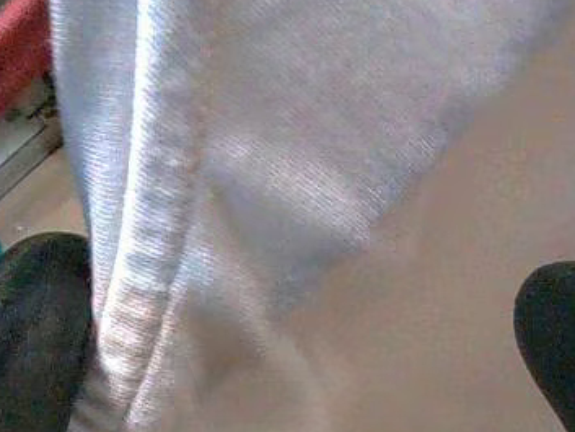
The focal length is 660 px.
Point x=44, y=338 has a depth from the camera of 7.6 cm.
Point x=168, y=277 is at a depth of 8.7 cm.
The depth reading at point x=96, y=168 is 8.6 cm.
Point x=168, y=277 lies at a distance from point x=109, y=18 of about 3.3 cm.
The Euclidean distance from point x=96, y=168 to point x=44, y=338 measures 2.3 cm.
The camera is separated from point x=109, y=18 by 7.9 cm.
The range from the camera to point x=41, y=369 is 7.5 cm.
